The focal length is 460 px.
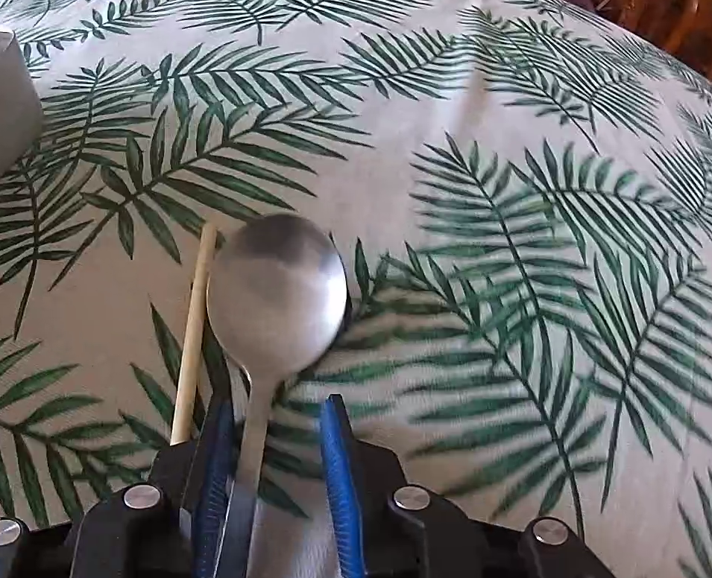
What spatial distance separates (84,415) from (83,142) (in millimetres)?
135

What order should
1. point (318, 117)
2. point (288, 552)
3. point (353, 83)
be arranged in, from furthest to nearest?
1. point (353, 83)
2. point (318, 117)
3. point (288, 552)

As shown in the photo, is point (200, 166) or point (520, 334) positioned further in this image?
point (200, 166)

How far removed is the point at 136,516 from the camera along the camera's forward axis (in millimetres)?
65

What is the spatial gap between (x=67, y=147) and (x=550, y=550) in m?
0.23

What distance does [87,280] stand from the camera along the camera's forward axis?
0.467 ft

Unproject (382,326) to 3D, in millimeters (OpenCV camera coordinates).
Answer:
(9, 12, 150)

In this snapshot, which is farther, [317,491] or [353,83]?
[353,83]

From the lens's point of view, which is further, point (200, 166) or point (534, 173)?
point (534, 173)

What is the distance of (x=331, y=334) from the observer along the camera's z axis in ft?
0.46

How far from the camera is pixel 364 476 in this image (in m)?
0.09

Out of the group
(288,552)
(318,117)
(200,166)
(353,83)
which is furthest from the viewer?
(353,83)

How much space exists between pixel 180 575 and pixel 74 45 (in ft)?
1.04

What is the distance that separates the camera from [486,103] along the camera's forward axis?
23.6 cm

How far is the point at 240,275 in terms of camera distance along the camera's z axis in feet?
0.45

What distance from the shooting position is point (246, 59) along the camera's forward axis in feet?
0.76

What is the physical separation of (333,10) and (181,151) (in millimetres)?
180

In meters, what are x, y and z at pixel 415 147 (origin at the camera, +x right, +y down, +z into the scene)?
(0.029, -0.064, 0.203)

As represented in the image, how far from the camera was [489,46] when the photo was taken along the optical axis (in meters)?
0.28

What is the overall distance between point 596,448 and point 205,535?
0.13 metres

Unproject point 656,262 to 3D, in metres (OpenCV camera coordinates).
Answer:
(0.149, -0.013, 0.191)

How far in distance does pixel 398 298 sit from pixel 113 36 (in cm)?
25.8

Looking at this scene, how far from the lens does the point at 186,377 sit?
0.416 feet
